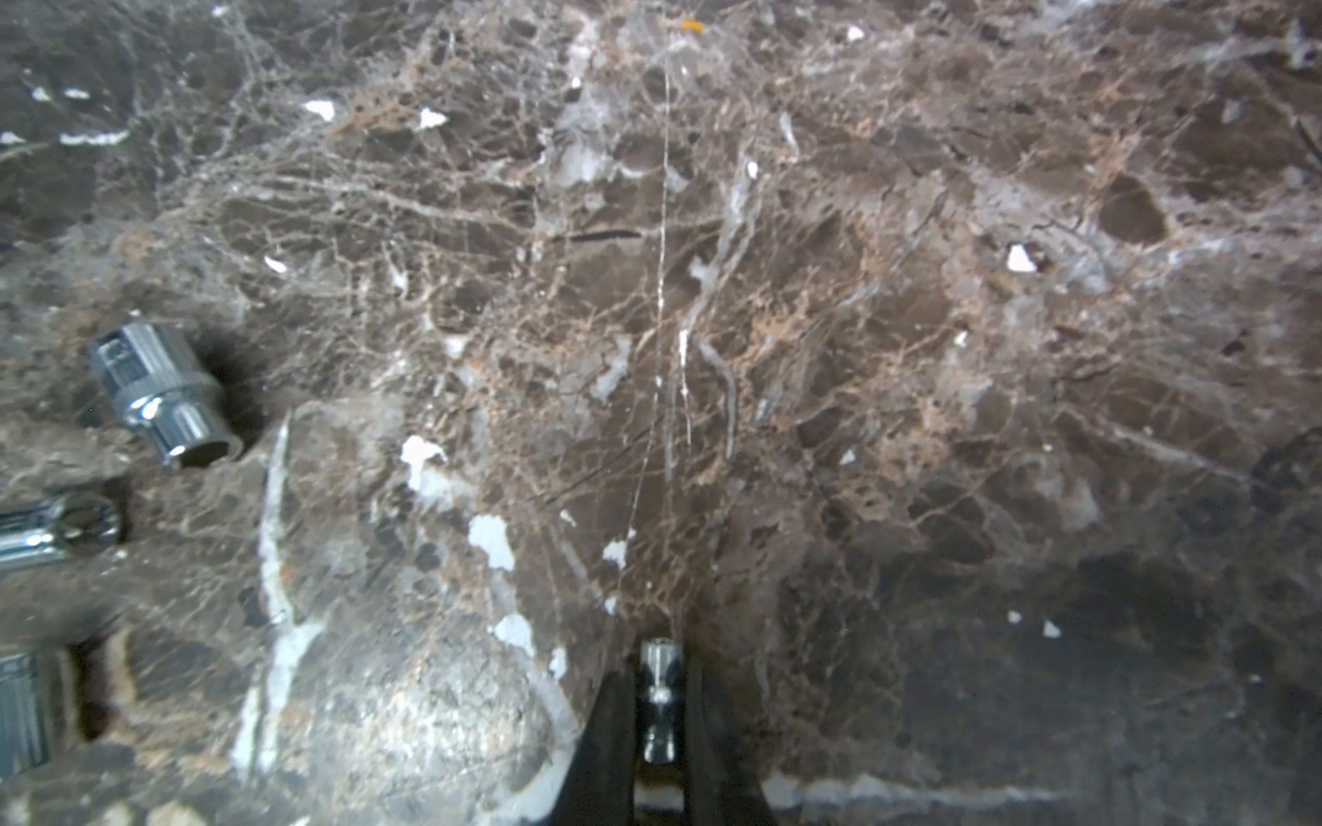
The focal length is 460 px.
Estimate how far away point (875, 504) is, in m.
0.104
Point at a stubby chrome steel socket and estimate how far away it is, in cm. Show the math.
Location: (162, 391)
Edges: (126, 325), (205, 465)
Apparent size = √((205 - 126)² + (465 - 325)²) = 161 px
Physical size ≈ 3.2 cm
Distance = focal length × physical size / apparent size = 460 × 3.2 / 161 = 9.1 cm
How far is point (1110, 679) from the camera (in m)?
0.099
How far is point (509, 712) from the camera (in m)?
0.099
